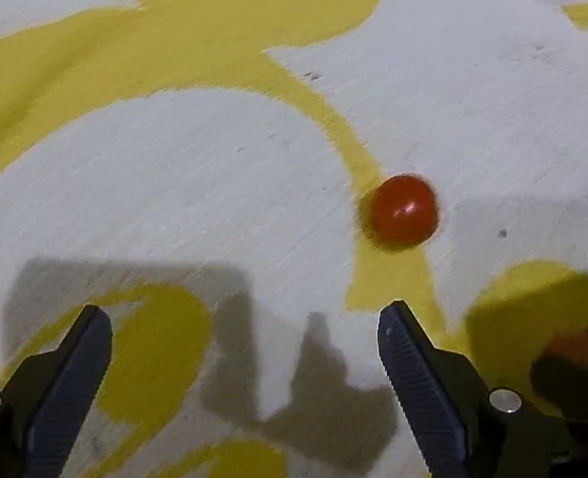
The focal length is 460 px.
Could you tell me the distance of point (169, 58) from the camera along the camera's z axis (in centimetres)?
18.7

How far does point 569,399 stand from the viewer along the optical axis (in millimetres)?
135

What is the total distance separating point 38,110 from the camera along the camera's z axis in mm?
170

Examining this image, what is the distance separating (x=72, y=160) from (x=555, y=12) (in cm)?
29.3

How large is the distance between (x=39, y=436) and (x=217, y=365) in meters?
0.09

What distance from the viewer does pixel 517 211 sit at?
197mm

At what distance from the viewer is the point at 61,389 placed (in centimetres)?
8.3

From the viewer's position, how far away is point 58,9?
0.18 metres

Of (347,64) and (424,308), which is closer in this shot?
(424,308)

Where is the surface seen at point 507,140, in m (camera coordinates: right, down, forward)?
(0.107, -0.046, 0.205)

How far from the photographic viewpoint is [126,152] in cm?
17.4

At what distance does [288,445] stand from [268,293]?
59 millimetres

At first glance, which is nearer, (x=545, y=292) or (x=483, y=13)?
(x=545, y=292)

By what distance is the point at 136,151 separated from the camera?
0.573 ft

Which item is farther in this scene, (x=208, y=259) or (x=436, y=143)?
(x=436, y=143)

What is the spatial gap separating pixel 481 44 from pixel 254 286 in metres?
0.18

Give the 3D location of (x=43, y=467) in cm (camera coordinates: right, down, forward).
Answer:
(-4.6, 4.5, 6.9)

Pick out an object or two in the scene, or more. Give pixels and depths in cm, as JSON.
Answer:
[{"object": "red tomato", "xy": [403, 210], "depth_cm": 16.7}]
